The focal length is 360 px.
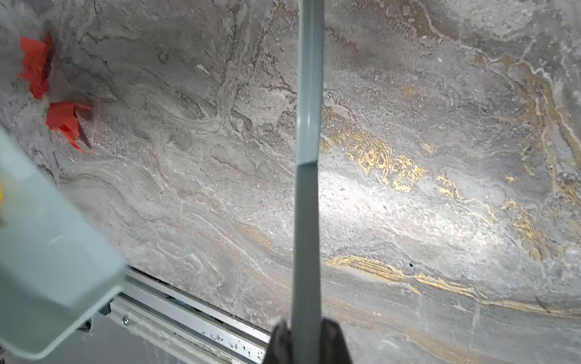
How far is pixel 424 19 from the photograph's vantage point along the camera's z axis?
224 millimetres

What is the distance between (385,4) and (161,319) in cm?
42.9

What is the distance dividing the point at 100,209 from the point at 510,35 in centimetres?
48.1

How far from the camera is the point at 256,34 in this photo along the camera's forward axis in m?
0.290

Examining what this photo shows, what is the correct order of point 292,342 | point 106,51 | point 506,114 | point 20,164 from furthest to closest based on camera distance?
point 106,51 > point 506,114 > point 20,164 > point 292,342

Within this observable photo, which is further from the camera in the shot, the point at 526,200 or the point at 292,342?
the point at 526,200

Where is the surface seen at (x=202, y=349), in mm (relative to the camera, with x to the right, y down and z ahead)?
(-101, 178, 451)

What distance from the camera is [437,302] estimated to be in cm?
28.2

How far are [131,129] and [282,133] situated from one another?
196mm

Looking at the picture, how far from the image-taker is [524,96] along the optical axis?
0.210 m

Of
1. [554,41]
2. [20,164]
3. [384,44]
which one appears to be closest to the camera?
[20,164]

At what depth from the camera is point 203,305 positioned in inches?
16.95

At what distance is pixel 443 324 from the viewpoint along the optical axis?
0.285 meters

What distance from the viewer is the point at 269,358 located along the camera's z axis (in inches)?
3.30

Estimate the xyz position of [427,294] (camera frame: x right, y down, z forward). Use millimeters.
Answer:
(105, 79, 284)

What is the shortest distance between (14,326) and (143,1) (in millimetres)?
267

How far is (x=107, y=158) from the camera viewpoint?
0.444 m

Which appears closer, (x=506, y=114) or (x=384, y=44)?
(x=506, y=114)

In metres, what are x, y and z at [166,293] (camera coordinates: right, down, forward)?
(-0.147, 0.121, 0.458)

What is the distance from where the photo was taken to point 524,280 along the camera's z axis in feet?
0.803

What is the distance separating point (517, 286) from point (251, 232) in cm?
22.1

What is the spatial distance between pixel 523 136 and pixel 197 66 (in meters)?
0.267
